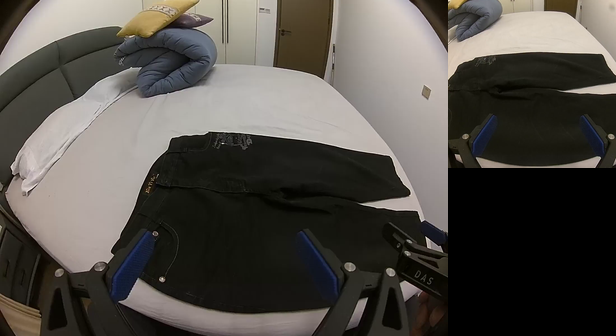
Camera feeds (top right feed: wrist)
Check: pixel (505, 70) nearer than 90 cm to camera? yes
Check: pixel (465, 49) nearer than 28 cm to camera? no
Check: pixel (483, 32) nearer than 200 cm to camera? yes
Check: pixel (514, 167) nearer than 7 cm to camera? no
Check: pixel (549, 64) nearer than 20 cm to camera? no
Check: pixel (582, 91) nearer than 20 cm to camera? no
